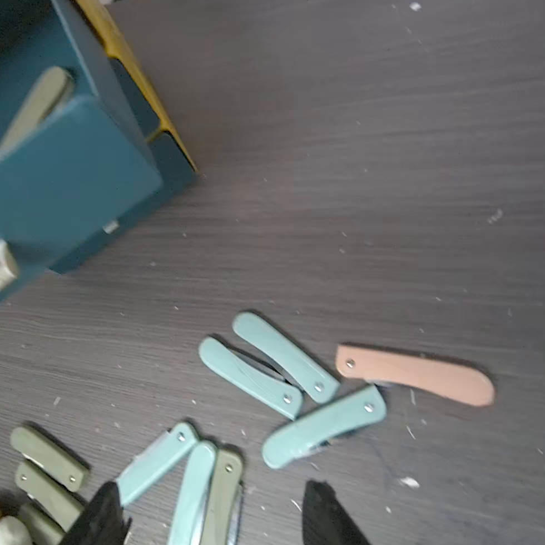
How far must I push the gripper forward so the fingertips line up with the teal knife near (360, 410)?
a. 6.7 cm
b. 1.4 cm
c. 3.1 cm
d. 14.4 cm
d
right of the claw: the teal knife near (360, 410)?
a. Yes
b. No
a
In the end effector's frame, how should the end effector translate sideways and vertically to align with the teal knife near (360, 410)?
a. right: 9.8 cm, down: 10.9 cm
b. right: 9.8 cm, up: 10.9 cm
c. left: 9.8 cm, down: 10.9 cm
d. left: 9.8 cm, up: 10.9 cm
a
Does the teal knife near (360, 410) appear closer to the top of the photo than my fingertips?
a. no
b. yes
b
